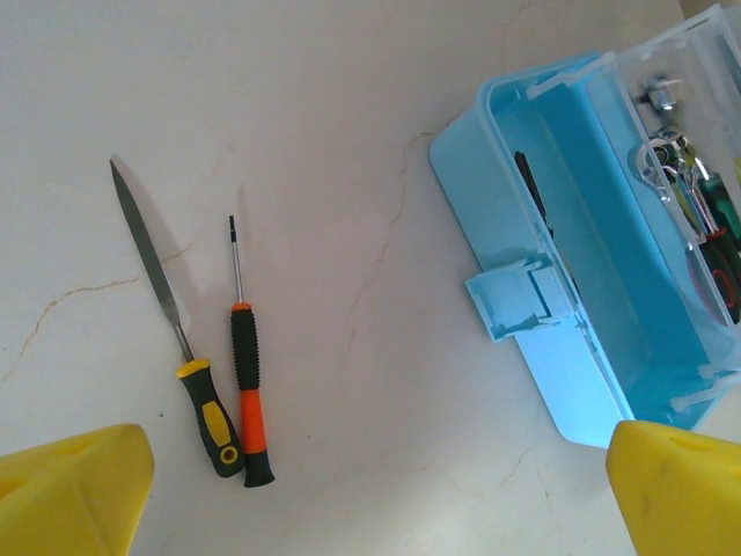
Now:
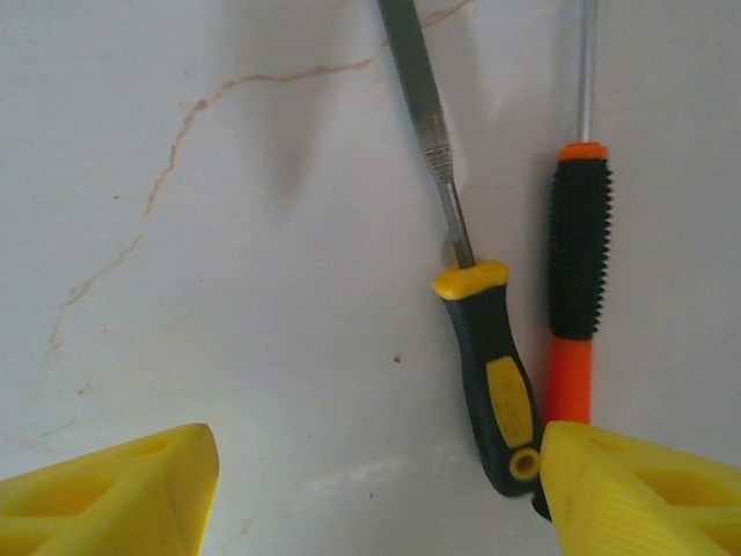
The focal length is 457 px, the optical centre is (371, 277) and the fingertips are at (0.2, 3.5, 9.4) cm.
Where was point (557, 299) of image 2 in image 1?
[238, 372]
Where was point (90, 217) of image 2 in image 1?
out of view
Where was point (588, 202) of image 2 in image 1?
[245, 327]
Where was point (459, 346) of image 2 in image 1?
[192, 401]
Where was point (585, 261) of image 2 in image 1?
[247, 353]
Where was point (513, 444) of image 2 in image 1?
[221, 444]
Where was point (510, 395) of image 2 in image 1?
[216, 419]
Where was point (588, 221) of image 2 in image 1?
[247, 336]
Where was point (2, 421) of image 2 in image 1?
out of view
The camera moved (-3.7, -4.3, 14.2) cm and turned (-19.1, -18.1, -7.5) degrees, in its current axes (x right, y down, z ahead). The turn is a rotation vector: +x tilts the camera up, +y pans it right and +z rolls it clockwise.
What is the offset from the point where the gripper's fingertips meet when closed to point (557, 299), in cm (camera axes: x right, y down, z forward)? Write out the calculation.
Same point in image 1: (238, 372)
Lens distortion: small
Without the rotation = (238, 372) rotated by (19.1, 18.1, 7.5) degrees = (387, 208)
Disparity in x = 387 - 557 = -170 px
Pixels from centre = 387 - 371 = 16 px
Depth = (focal length * move right - pixels from centre * move ahead) / disparity = (457 * (-3.7) - 16 * 14.2) / (-170) = (-1690.9 - 227.2) / (-170) = -1918.1 / (-170) = 11.3 cm
Right of the camera = (x - centre x) * depth / focal length = (557 - 371) * 11.3 / 457 = 4.6 cm
Down from the camera = (y - centre y) * depth / focal length = (299 - 277) * 11.3 / 457 = 0.5 cm
Offset = (right, down, depth) - fingertips = (4.6, 0.5, 11.3) - (0.2, 3.5, 9.4) = (4.4, -3.0, 1.9) cm
Between the fingers? no
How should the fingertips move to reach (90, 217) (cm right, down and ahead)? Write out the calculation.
Same point in image 1: out of view, so can't triangulate
Estimated depth ≈ 9.8 cm
Right of the camera = (x - centre x) * depth / focal length = (90 - 371) * 9.8 / 457 = -6.0 cm
Down from the camera = (y - centre y) * depth / focal length = (217 - 277) * 9.8 / 457 = -1.3 cm
Offset = (right, down, depth) - fingertips = (-6.0, -1.3, 9.8) - (0.2, 3.5, 9.4) = (-6.2, -4.8, 0.4) cm
Between the fingers? no
